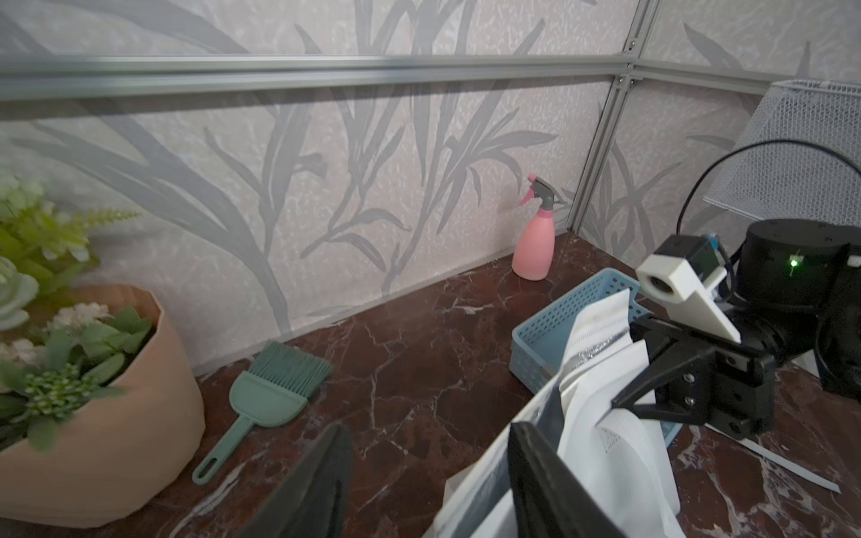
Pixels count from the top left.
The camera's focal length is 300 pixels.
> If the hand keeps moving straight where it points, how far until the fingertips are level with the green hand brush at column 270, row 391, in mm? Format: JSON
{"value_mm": 263}
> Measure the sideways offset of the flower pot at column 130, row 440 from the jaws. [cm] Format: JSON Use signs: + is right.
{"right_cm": -28.9}
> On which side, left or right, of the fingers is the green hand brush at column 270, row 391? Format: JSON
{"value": "left"}
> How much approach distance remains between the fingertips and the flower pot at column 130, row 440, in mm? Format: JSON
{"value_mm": 127}
